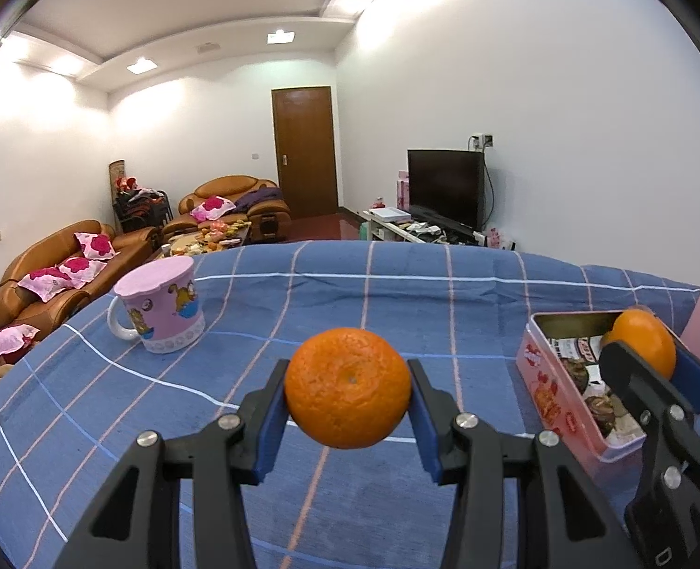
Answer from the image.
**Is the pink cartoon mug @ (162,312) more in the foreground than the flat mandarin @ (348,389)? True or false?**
false

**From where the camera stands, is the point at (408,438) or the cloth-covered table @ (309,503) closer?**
the cloth-covered table @ (309,503)

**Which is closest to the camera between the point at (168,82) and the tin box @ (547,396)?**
the tin box @ (547,396)

